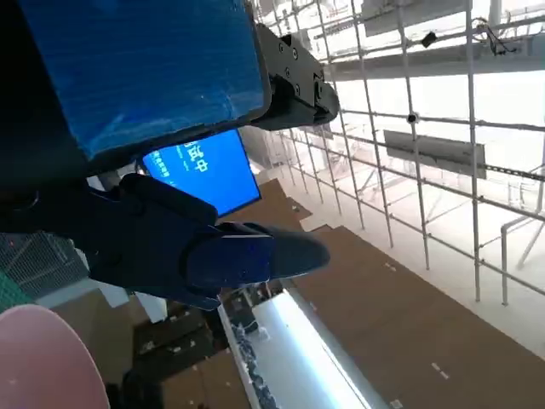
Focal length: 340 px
What's the depth of pixel (x=40, y=377) in this frame? -> 0.30 m from the camera.
What's the depth of pixel (x=45, y=380) in this frame? -> 0.30 m from the camera.
What's the depth of pixel (x=243, y=167) in this frame? -> 1.31 m from the camera.
What's the depth of pixel (x=511, y=270) in this frame? -> 2.39 m from the camera.
What's the depth of pixel (x=215, y=152) in this frame? -> 1.23 m from the camera.
What's the depth of pixel (x=489, y=255) in this frame? -> 2.56 m from the camera.
